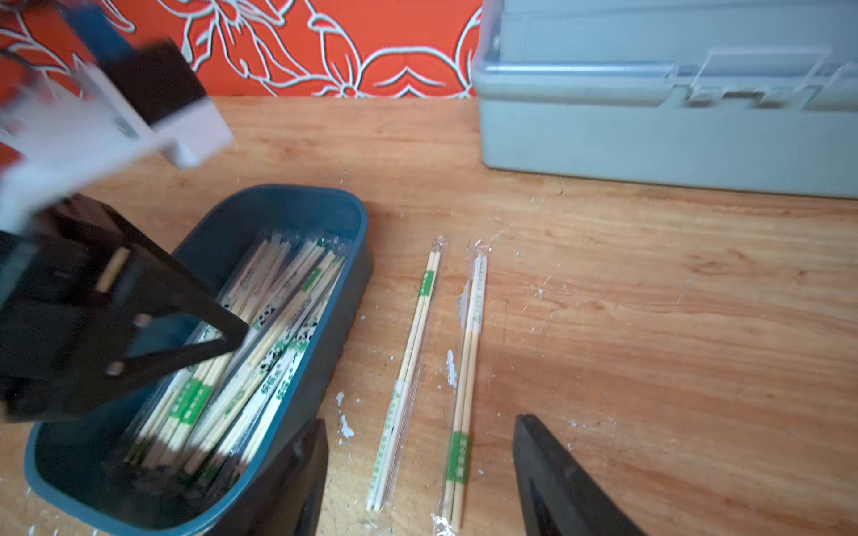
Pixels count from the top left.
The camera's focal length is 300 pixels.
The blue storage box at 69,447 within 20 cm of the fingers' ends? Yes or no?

no

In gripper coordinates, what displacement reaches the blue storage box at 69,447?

left by 23.7 cm, down by 10.7 cm, forward by 6.4 cm

